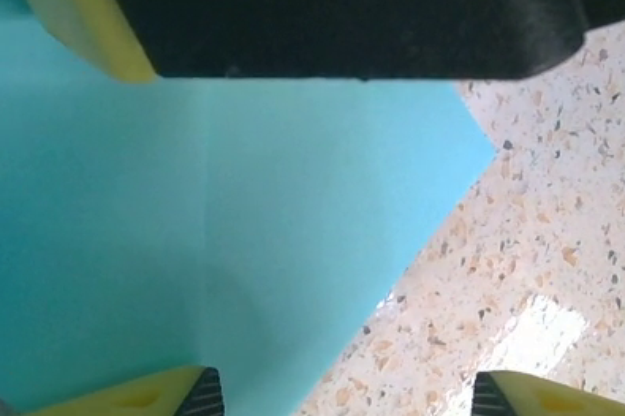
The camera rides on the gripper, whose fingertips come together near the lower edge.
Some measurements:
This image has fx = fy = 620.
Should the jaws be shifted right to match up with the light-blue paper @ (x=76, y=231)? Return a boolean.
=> false
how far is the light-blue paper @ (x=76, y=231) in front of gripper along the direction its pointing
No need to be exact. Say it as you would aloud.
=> one centimetre
